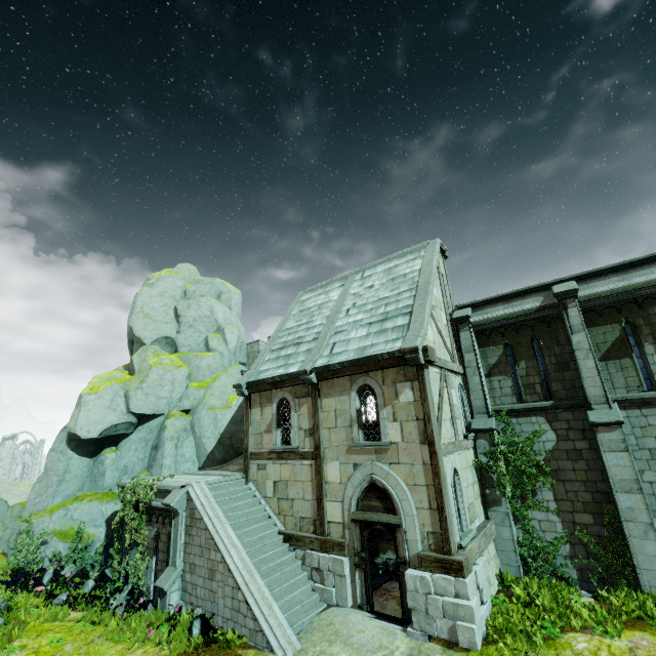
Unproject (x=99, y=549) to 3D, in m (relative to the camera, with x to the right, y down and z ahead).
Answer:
(-10.80, 10.51, 15.53)

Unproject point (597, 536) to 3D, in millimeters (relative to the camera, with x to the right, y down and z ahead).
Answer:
(8395, 6508, 10234)

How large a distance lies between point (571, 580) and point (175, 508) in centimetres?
1309

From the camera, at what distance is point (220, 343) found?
22.8 meters

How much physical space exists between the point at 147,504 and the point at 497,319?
52.7 ft

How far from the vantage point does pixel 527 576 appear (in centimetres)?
1049

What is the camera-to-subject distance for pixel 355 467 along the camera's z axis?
36.0 ft

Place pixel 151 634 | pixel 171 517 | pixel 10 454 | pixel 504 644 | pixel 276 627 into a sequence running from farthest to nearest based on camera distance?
pixel 10 454, pixel 171 517, pixel 151 634, pixel 276 627, pixel 504 644

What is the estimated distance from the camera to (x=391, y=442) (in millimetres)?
10383

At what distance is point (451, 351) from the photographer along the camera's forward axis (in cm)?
1342

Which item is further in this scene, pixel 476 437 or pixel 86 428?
pixel 86 428

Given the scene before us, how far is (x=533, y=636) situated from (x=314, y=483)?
22.8ft

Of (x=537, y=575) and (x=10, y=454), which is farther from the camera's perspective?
(x=10, y=454)

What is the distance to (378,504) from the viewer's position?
10250 millimetres

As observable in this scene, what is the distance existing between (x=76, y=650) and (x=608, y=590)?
596 inches

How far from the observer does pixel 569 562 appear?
34.3 ft

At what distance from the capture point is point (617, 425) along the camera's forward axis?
10281 mm

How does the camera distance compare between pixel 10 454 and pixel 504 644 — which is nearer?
pixel 504 644

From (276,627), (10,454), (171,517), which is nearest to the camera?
(276,627)

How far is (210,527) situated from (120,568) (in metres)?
6.43

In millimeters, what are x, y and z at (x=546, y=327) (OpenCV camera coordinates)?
(8355, -20, 12523)

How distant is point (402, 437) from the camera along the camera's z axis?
10227mm

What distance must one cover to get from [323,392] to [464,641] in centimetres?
763
